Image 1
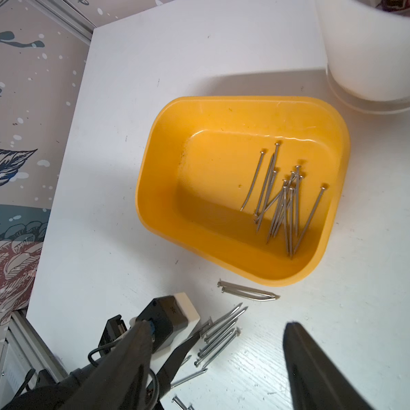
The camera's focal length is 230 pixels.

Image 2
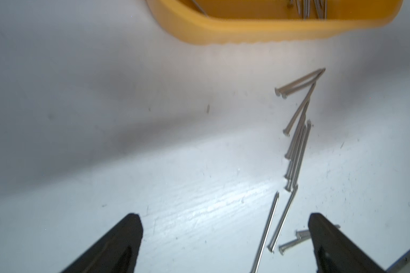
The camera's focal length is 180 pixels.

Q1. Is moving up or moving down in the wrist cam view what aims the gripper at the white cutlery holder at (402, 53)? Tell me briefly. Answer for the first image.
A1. Up, in the image.

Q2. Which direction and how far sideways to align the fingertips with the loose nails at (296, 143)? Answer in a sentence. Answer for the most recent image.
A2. That's 8.1 cm right.

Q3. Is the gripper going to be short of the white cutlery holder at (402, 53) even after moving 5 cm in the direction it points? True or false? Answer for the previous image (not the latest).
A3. true

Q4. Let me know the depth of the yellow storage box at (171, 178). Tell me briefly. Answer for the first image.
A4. Approximately 35.2 cm.

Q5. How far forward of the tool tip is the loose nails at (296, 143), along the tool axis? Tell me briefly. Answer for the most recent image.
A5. 11.3 cm in the pointing direction.

